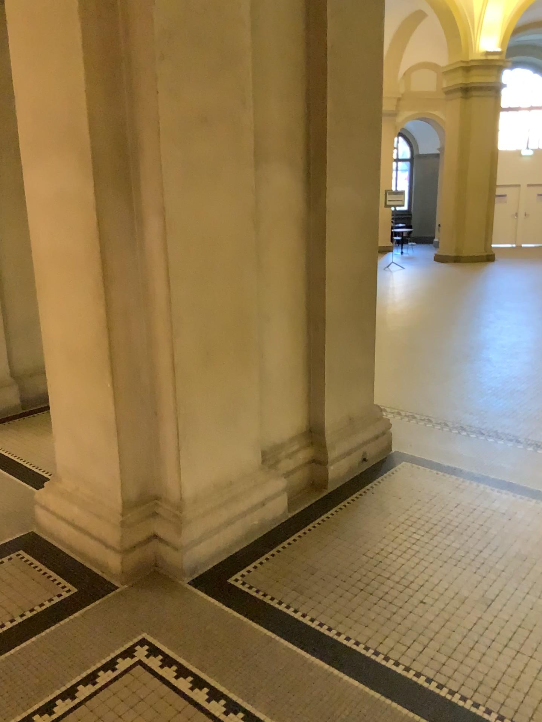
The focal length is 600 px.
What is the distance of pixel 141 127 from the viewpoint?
229 cm

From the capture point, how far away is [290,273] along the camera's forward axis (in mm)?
3139

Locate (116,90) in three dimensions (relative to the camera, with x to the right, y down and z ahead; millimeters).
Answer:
(-579, -989, 2250)

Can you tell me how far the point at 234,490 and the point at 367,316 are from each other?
4.55 ft

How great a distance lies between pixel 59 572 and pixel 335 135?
2499 mm

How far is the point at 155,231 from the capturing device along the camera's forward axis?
240 centimetres

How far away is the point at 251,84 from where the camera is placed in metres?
2.64

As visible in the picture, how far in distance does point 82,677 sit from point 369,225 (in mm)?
2630

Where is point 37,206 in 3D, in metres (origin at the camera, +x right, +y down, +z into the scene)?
(-0.97, -0.61, 2.49)

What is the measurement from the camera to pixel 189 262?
8.09ft

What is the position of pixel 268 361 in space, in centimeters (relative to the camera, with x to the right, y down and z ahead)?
(-1, 4, 307)

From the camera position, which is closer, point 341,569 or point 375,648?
point 375,648

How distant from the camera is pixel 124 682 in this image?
79.6 inches

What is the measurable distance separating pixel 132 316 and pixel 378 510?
1.63 m

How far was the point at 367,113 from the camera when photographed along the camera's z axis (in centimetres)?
327

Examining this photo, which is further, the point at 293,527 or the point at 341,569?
the point at 293,527

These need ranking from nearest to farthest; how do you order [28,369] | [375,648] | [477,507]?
[375,648]
[477,507]
[28,369]

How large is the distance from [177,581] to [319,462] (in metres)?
1.13

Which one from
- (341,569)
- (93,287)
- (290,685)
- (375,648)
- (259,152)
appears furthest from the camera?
(259,152)

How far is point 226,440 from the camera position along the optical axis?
2.81 meters

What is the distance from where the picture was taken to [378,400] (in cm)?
483

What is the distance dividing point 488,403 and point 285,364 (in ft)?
7.21

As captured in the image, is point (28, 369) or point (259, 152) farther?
point (28, 369)
